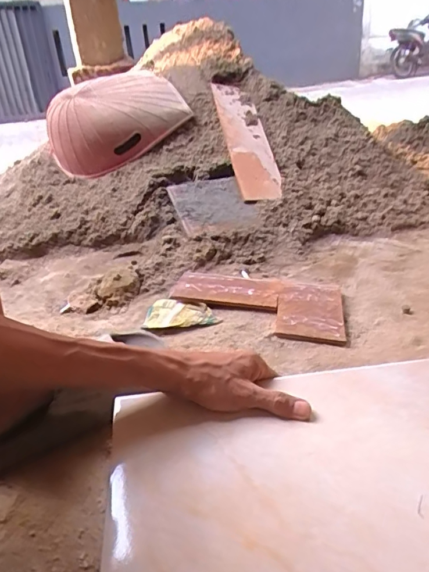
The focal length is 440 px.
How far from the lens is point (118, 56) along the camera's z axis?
198.8 cm

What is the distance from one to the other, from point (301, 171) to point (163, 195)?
13.98 inches

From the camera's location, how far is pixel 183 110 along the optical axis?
3.839 feet

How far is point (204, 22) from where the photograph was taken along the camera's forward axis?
1.360 metres

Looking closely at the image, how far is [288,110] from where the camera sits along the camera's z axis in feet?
4.072

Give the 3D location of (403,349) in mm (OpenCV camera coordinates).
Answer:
(295, 98, 689)

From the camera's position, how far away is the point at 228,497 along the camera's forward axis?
0.383 meters

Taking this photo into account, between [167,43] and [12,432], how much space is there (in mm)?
1296

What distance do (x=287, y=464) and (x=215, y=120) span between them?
997mm

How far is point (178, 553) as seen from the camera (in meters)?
0.344

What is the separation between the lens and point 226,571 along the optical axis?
332 mm

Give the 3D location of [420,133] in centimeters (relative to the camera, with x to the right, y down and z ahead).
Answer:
(107.5, -79.3, 230.8)

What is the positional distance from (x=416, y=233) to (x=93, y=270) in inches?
29.94

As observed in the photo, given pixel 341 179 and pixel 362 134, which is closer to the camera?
pixel 341 179

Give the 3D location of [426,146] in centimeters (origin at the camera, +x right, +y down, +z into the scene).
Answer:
(107.6, -70.8, 223.9)

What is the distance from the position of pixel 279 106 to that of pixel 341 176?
0.951ft

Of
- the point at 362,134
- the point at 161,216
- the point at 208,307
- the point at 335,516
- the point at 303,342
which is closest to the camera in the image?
the point at 335,516

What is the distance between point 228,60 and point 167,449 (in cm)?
119.1

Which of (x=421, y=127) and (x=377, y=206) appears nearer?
(x=377, y=206)

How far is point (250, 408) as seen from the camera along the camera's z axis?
458 mm

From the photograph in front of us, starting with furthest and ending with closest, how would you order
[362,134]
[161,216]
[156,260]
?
[362,134], [161,216], [156,260]

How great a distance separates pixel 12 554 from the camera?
44.2 cm

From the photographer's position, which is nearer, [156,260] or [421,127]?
[156,260]
